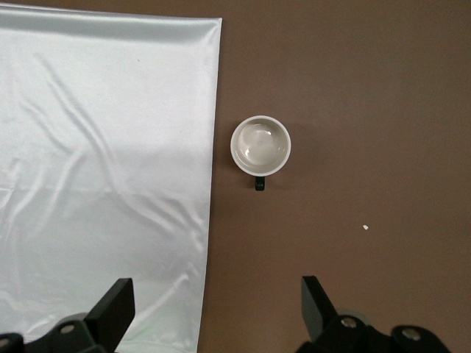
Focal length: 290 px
To aim the arm at the cup, jog it 58 millimetres right and 84 millimetres up.
